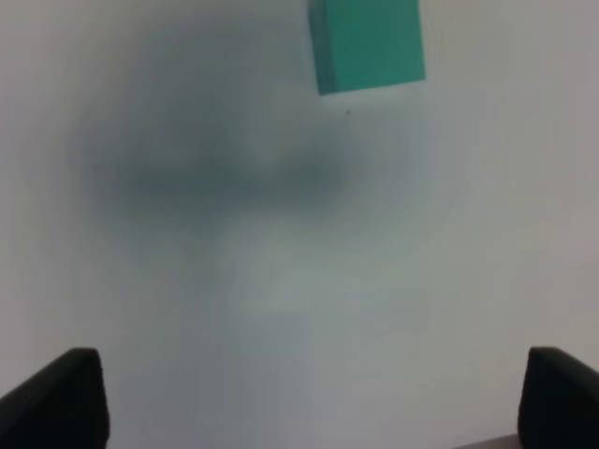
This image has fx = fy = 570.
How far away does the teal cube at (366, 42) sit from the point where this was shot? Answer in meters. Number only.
0.251

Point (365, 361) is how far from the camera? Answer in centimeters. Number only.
31.1

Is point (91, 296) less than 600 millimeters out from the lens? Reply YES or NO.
YES

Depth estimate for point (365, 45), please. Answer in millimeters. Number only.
251

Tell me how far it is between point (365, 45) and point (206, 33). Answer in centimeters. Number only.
7.8

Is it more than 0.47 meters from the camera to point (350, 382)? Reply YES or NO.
NO

